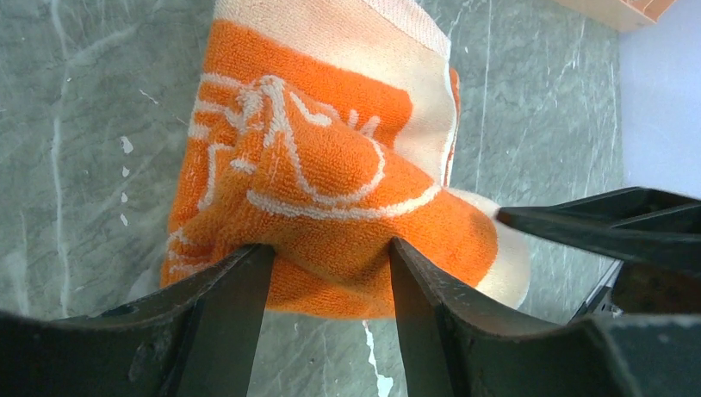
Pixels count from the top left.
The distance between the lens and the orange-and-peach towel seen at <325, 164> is 123 millimetres.
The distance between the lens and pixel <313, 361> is 215 millimetres.
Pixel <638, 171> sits 648 millimetres from the camera.
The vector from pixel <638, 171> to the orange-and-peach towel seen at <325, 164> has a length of 732 millimetres.
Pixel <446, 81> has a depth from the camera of 241 millimetres.
